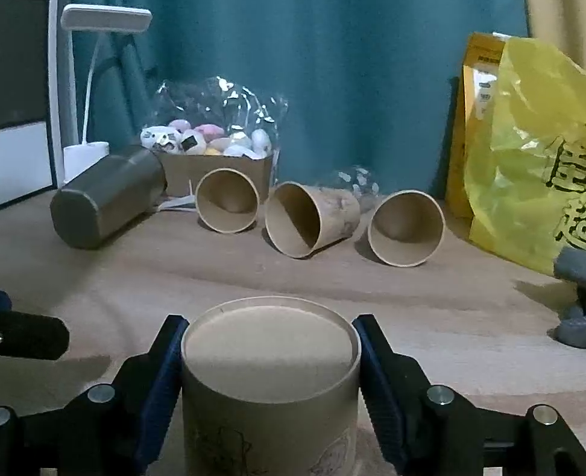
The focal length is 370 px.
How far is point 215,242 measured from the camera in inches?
15.17

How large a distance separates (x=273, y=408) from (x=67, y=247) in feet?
1.196

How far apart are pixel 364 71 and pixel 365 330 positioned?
51.6 cm

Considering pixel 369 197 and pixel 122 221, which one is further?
pixel 369 197

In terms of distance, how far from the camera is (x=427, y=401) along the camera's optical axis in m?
0.075

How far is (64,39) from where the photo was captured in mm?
534

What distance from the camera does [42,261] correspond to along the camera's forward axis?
12.51 inches

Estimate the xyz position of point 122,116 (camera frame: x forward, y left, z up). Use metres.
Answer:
(0.599, 0.308, 0.220)

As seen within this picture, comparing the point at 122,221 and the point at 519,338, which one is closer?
the point at 519,338

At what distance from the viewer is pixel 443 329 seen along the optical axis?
0.245m

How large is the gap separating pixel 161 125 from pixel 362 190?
0.334 m

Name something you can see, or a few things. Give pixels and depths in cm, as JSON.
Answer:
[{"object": "wooden table", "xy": [486, 314], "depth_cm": 26.0}, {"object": "metal tumbler", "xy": [107, 208], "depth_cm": 34.6}, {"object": "white lamp", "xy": [106, 19], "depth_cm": 44.8}]

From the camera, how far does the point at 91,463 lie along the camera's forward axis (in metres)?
0.053

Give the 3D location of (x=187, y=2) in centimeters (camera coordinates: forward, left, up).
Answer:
(51.8, 17.2, 39.5)

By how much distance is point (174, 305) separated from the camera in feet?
0.877

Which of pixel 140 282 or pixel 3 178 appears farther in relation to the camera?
pixel 3 178

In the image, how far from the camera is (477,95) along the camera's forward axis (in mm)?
438

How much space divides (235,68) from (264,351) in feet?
1.843
